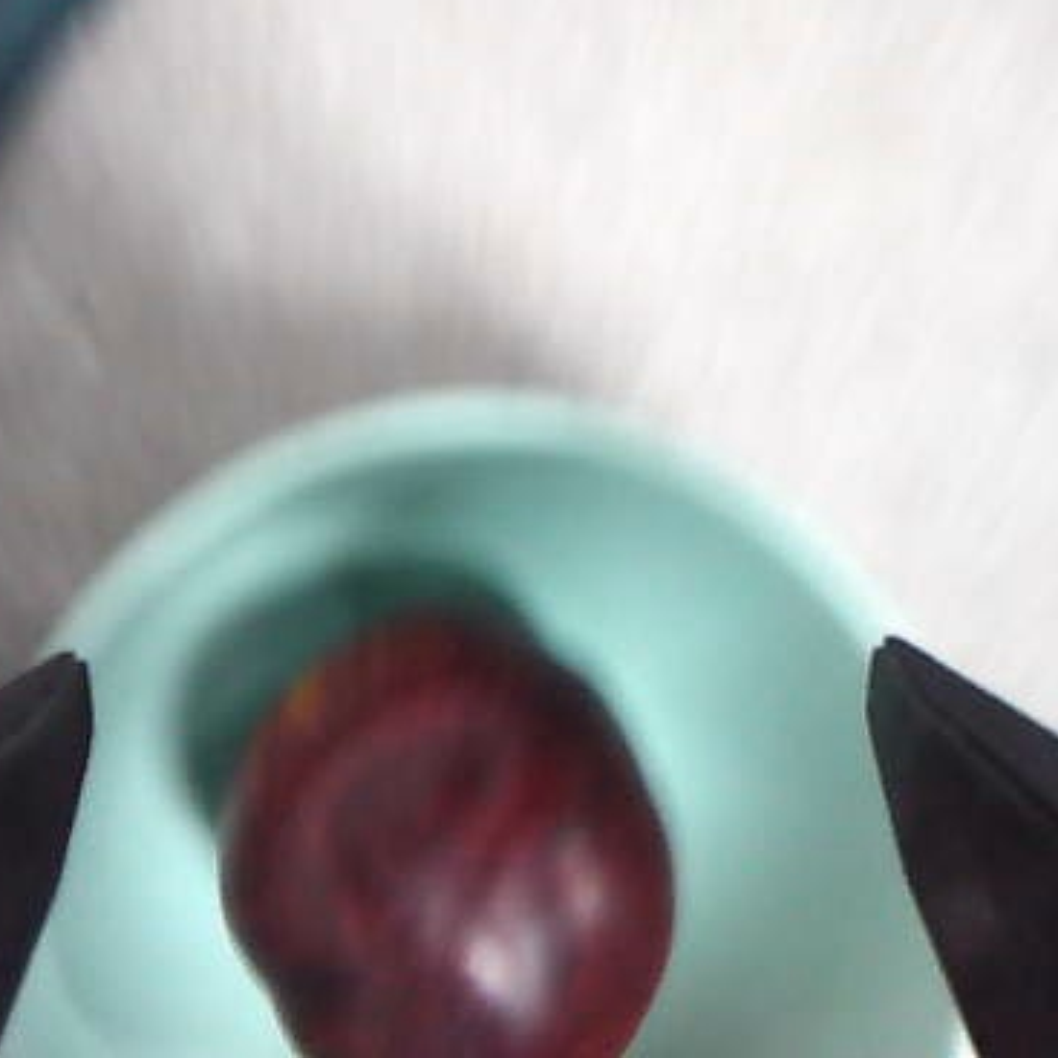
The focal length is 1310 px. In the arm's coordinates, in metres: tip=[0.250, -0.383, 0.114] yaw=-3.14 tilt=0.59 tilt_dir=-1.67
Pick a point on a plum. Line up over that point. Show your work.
Plum: at (448, 848)
Spot straight below the gripper: (469, 678)
Offset right in the picture ≈ -0.003 m
Offset up in the picture ≈ -0.019 m
Picture right, in the arm's axes = (cos(yaw), sin(yaw)) = (cos(-3.14), sin(-3.14)) = (-1.000, -0.002)
Picture up, in the arm's axes = (-sin(yaw), cos(yaw)) = (0.002, -1.000)
Move = offset right × picture right + offset up × picture up = -0.003 × (-1.000, -0.002) + (-0.019) × (0.002, -1.000) = (0.003, 0.019) m
Target = tip + move = (0.250, -0.383) + (0.003, 0.019) = (0.253, -0.364) m
Length of the move = √(0.003² + 0.019²) = 0.019 m
Lined up to begin with (within 0.02 m)? 0.019 < 0.02, so yes
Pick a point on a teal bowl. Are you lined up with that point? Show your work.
Teal bowl: at (704, 612)
Spot straight below the gripper: (469, 678)
Offset right in the picture ≈ 0.036 m
Offset up in the picture ≈ 0.010 m
Picture right, in the arm's axes = (cos(yaw), sin(yaw)) = (cos(-3.14), sin(-3.14)) = (-1.000, -0.002)
Picture up, in the arm's axes = (-sin(yaw), cos(yaw)) = (0.002, -1.000)
Move = offset right × picture right + offset up × picture up = 0.036 × (-1.000, -0.002) + 0.010 × (0.002, -1.000) = (-0.036, -0.010) m
Target = tip + move = (0.250, -0.383) + (-0.036, -0.010) = (0.214, -0.393) m
Length of the move = √((-0.036)² + (-0.010)²) = 0.037 m
Lined up (within 0.02 m)? 0.037 ≥ 0.02, so no
